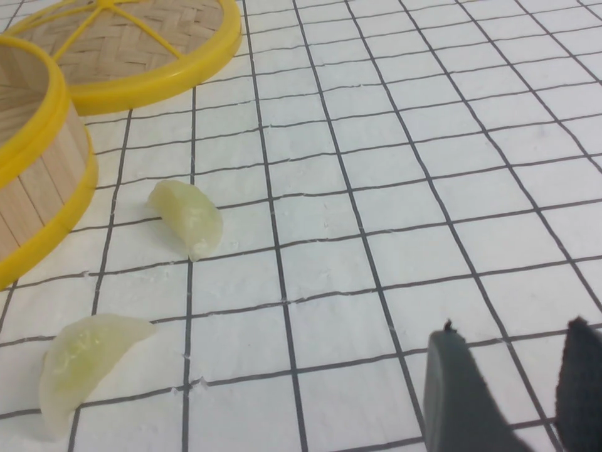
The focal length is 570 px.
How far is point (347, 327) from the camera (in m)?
0.267
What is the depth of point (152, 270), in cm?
30.9
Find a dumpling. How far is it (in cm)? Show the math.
Position in the image: (93, 341)
Edge pixels: (40, 408), (120, 316)
Span in the image = √((120 - 40)² + (408 - 316)²) = 122 px
Real span ≈ 5.2 cm
Distance = focal length × real span / span in the image = 570 × 5.2 / 122 = 24.3 cm
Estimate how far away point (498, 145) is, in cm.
35.4
